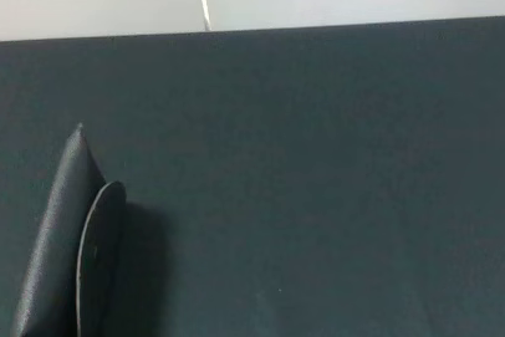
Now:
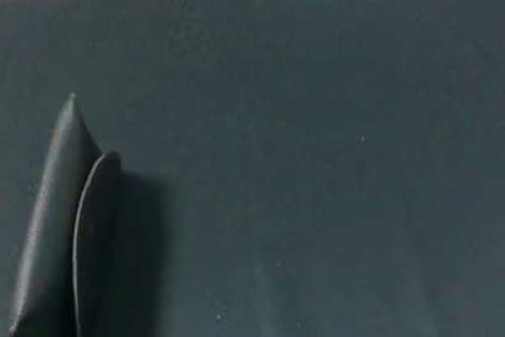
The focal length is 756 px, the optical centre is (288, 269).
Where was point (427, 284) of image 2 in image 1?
[427, 308]
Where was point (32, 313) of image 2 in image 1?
[35, 331]
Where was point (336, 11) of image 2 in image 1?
[336, 52]
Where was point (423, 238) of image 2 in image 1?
[423, 264]
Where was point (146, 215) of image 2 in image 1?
[149, 243]
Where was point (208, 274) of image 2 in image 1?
[209, 299]
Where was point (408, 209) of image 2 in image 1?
[408, 236]
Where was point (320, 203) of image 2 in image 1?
[321, 231]
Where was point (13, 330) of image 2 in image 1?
out of view
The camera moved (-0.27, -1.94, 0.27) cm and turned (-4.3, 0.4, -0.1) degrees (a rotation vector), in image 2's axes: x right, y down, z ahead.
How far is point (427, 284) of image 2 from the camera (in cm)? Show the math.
Match in image 1: (427, 308)
Lens distortion: small
With the camera's turn undone = (427, 308) rotated by (4.3, -0.4, 0.1) degrees = (421, 251)
Disparity in y = 251 - 284 = -33 px
Pixels from centre = 251 - 269 = -18 px
Depth = (focal length × move down - pixels from centre × move ahead) / disparity = (756 × (-1.94) - (-18) × 0.27) / (-33) = (-1466.64 - (-4.86)) / (-33) = -1461.78 / (-33) = 44.3 cm
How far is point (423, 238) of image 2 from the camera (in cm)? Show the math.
Match in image 1: (423, 264)
Lens distortion: small
With the camera's turn undone = (423, 264) rotated by (4.3, -0.4, 0.1) degrees = (418, 207)
Disparity in y = 207 - 238 = -31 px
Pixels from centre = 207 - 269 = -62 px
Depth = (focal length × move down - pixels from centre × move ahead) / disparity = (756 × (-1.94) - (-62) × 0.27) / (-31) = (-1466.64 - (-16.74)) / (-31) = -1449.9 / (-31) = 46.8 cm
